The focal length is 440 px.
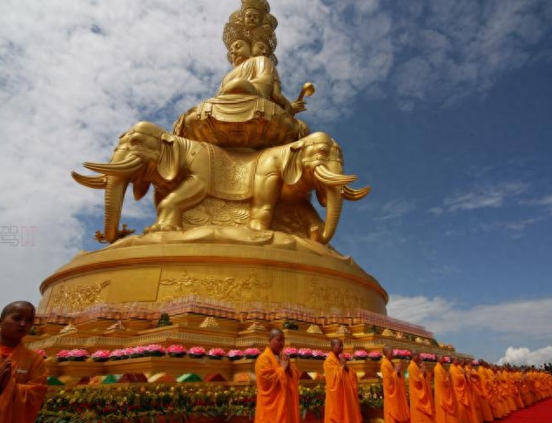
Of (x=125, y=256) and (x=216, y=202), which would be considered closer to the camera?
(x=125, y=256)

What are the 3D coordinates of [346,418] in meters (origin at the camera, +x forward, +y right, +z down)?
(5.23, 0.86, 2.50)

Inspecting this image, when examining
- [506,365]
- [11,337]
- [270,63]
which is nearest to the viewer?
[11,337]

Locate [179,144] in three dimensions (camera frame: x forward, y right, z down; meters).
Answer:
(15.86, -3.33, -2.40)

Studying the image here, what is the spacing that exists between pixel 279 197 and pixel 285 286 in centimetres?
434

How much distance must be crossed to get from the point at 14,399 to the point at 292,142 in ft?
50.1

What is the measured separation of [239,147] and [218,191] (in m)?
2.46

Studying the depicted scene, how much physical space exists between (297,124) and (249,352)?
1105 cm

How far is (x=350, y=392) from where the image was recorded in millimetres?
5655

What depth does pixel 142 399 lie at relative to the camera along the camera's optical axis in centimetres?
614

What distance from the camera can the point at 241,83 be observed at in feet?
55.7

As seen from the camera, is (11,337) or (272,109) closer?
(11,337)

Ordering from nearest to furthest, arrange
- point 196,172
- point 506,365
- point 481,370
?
point 481,370, point 506,365, point 196,172

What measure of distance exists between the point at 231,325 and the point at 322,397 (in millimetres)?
3934

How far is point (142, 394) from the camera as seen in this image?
20.6 ft

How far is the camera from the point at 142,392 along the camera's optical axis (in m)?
6.38

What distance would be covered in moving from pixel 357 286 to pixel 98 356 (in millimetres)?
7890

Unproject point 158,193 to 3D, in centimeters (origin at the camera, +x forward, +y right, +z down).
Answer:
(1684, -432, -68)

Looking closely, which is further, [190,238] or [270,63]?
[270,63]

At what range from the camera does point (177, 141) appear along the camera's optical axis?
51.9ft

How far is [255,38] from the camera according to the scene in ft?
64.1

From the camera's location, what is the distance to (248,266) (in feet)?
42.0

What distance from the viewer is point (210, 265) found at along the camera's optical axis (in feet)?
41.9
